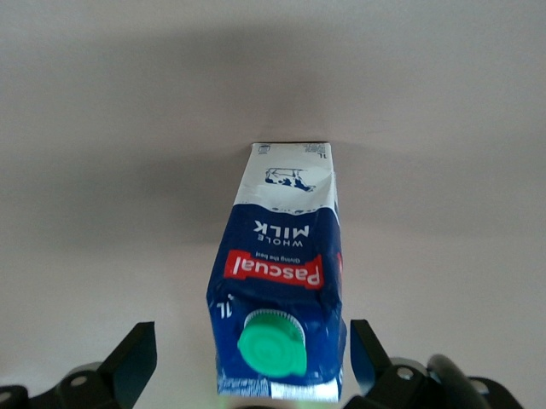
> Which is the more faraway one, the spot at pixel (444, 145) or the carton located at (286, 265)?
The spot at pixel (444, 145) sits farther back.
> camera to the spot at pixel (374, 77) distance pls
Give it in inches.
11.2 inches.
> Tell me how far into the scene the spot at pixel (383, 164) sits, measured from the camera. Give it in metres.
I'd estimate 0.324 metres.
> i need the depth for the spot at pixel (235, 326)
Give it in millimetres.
Approximately 168 millimetres.
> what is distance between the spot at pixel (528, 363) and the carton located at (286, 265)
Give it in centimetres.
About 48.2 centimetres apart.
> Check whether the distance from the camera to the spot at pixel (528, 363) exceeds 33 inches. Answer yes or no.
No
